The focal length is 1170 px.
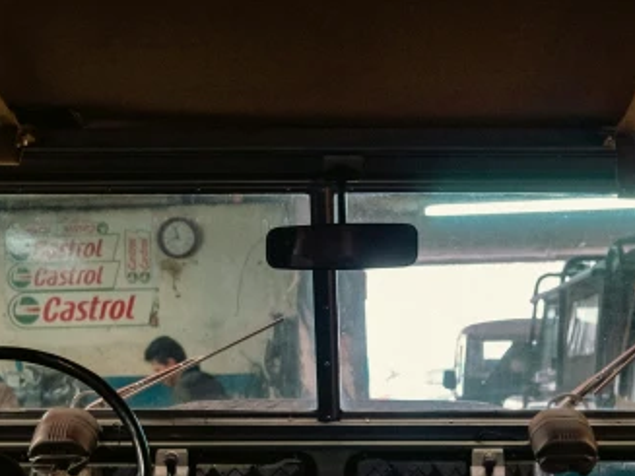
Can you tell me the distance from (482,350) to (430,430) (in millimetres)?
284

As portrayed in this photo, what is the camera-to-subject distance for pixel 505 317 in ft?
11.5

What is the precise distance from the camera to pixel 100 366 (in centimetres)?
351

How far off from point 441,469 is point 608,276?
76cm

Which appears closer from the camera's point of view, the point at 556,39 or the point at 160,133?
the point at 556,39

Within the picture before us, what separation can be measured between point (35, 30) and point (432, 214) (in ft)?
4.33

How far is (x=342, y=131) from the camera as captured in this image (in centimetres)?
330

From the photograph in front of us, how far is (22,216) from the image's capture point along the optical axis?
351cm

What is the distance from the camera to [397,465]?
3.50m

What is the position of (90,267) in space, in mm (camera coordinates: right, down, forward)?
(-693, 89, 3540)

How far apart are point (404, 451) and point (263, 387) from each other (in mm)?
464

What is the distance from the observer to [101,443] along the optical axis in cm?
339

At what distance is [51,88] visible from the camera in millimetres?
3050

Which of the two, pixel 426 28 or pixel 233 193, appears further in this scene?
pixel 233 193

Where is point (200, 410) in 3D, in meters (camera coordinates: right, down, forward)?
(-0.35, 0.52, 3.52)

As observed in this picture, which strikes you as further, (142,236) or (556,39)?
(142,236)

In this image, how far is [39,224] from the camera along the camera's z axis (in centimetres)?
351

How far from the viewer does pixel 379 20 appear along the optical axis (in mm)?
2662

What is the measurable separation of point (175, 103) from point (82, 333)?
0.82 metres

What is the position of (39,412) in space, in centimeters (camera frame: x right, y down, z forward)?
(-85, 53, 354)

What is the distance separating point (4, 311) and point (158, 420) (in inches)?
22.7
